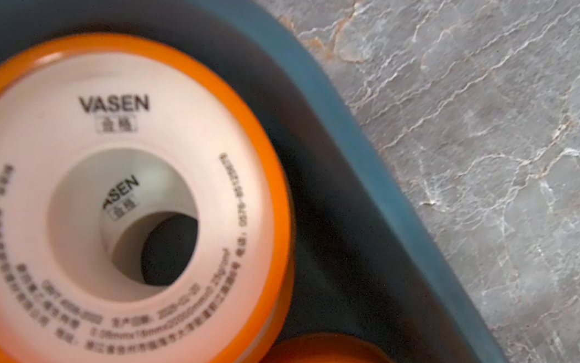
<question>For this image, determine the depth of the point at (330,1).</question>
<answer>14.1 cm</answer>
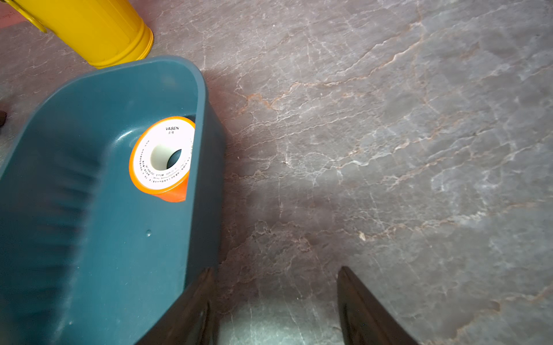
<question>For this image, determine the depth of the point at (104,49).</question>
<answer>23.7 cm</answer>
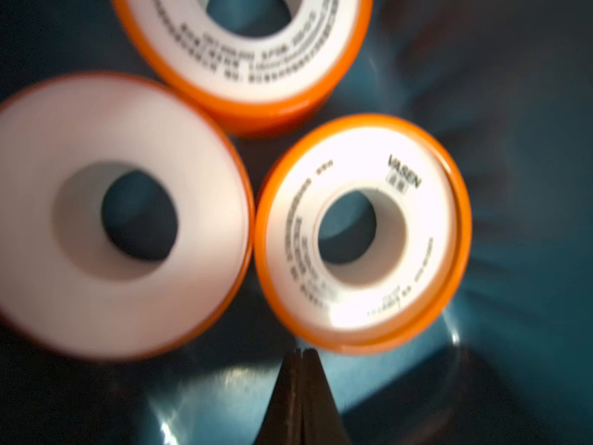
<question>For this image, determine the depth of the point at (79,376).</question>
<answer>8.6 cm</answer>
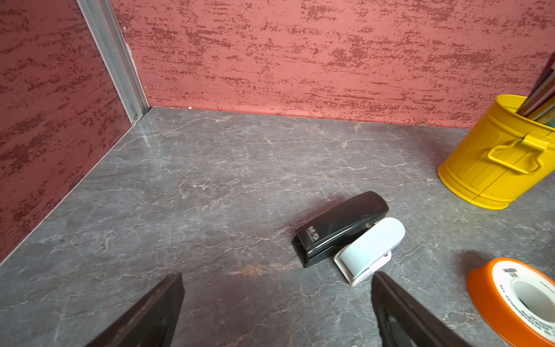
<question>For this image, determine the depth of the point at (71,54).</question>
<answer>29.3 cm</answer>
